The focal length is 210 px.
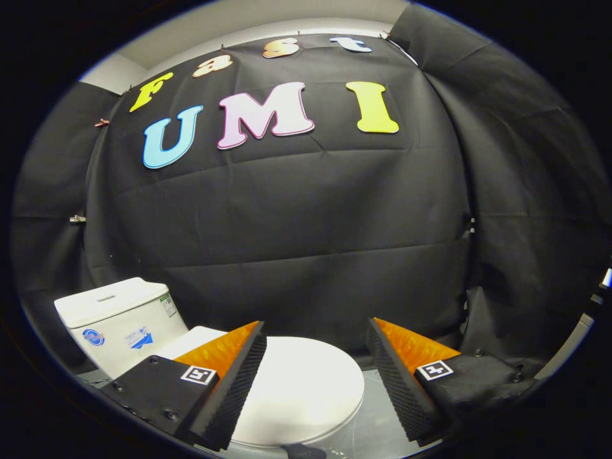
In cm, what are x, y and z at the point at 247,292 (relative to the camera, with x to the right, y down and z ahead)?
(-20.7, 25.0, 68.3)

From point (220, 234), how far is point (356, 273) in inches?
19.13

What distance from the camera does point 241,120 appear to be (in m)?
0.67

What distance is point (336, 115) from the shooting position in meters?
0.65

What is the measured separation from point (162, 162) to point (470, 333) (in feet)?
5.02

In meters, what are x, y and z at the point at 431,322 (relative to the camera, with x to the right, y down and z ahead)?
(0.524, 0.445, 0.675)

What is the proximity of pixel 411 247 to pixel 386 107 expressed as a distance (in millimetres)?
616

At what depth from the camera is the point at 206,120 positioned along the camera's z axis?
0.67 metres

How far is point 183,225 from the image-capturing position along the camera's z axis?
0.69m

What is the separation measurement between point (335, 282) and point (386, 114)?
0.73 m

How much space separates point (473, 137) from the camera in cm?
53.3

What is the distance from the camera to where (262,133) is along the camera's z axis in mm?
662

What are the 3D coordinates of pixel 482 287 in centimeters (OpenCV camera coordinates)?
(70.2, 25.8, 57.7)

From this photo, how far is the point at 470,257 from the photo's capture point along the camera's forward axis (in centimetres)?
64.8

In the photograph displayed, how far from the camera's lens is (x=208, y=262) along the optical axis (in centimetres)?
68.5

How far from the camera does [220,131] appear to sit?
67.0 cm

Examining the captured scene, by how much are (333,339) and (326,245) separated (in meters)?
0.42

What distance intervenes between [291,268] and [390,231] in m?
0.36
